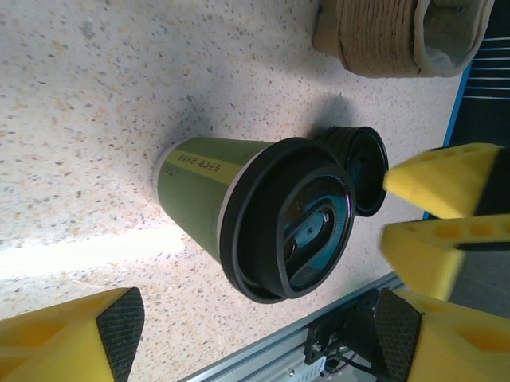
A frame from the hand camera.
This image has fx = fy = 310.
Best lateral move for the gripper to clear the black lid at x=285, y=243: left.
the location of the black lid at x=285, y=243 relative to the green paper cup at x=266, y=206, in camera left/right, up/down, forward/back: 0.9 cm right, 1.7 cm down and 0.8 cm forward
